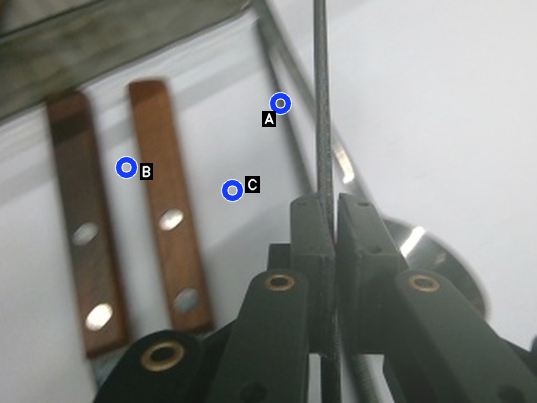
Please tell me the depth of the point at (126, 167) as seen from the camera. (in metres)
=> 0.142 m
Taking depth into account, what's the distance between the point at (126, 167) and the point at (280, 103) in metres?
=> 0.068 m
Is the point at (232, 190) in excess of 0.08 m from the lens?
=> yes
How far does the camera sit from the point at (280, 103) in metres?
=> 0.157 m
